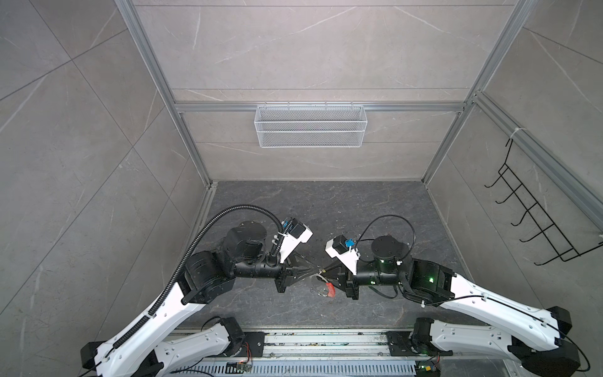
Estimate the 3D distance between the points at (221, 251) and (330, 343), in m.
0.554
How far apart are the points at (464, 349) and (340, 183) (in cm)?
82.8
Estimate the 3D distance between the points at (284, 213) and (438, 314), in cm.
73.0
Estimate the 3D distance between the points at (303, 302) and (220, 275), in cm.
51.2
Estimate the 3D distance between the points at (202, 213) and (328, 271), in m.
0.811
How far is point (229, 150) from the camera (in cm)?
111.1
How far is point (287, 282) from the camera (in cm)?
46.7
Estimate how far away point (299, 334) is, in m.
0.780
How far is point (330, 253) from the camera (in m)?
0.515
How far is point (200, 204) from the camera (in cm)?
119.9
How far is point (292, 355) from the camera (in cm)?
74.0
